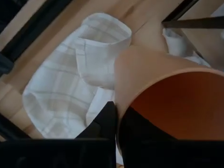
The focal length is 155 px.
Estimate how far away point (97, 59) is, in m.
0.217
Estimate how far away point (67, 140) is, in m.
0.037
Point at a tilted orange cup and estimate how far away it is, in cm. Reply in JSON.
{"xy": [179, 101], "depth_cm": 14.1}
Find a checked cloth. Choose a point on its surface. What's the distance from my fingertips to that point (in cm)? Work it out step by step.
Where the fingertips would meet: pixel (118, 110), depth ≈ 11.0 cm
Checked cloth: pixel (74, 82), depth ≈ 23.9 cm
Forward = object depth - fingertip depth = 23.9 - 11.0 = 12.9 cm
Right of the fingertips ≈ -5.5 cm
Down from the fingertips ≈ -2.1 cm
Distance = √(forward² + right² + down²) = √(12.9² + (-5.5)² + (-2.1)²) = 14.2 cm
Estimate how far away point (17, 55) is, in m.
0.230
